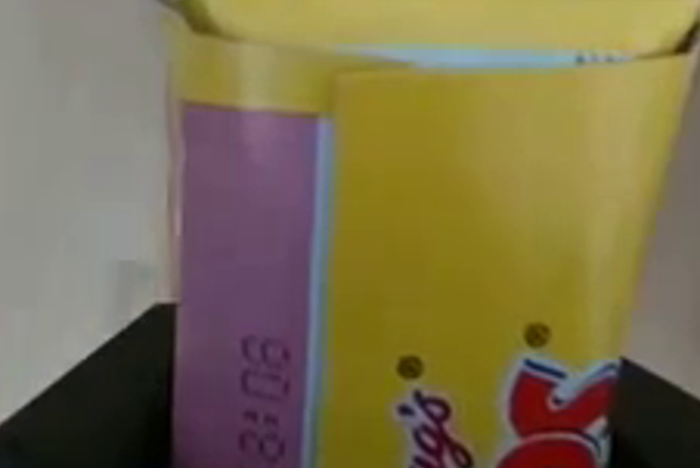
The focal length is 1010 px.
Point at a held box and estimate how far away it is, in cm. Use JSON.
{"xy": [438, 388], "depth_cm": 7.0}
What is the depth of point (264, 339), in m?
0.073
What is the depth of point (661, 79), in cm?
6.8
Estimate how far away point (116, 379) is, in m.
0.086
